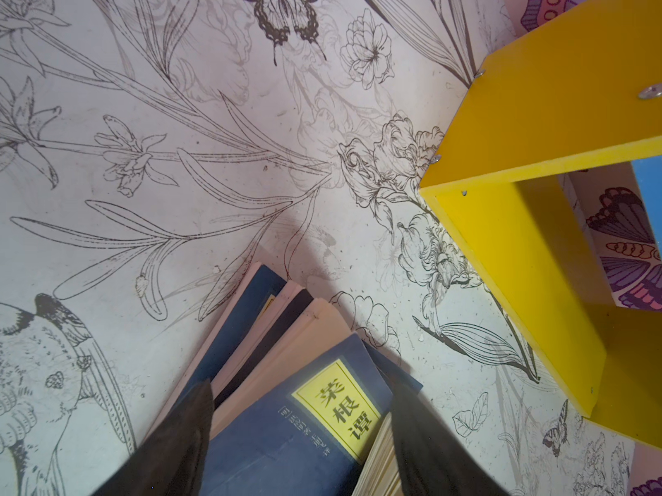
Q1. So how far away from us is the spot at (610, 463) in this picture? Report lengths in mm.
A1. 571 millimeters

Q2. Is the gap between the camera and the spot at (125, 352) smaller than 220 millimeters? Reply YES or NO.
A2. YES

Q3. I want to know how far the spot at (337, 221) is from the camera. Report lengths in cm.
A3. 22.1 centimeters

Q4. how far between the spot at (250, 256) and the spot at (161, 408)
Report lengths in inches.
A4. 3.8 inches

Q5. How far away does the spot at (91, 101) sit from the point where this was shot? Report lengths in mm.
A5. 130 millimeters

